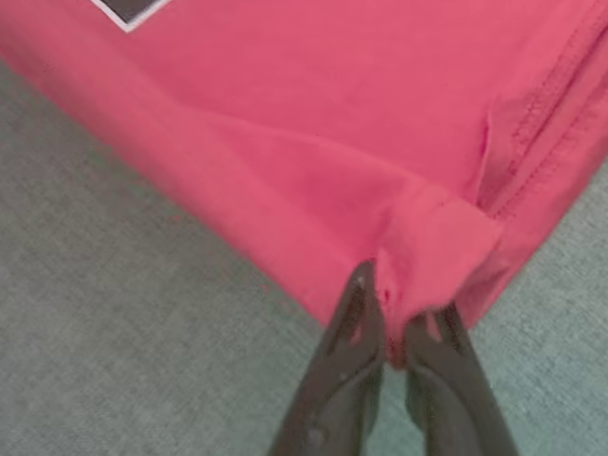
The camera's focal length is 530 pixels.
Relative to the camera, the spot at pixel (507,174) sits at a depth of 15 cm.
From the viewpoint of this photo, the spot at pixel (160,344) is 16 cm away.
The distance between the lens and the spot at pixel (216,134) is 16 cm.
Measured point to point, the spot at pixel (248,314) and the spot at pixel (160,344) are 3 cm apart.
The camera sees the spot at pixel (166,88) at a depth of 17 cm.
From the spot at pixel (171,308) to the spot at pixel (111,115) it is 6 cm.
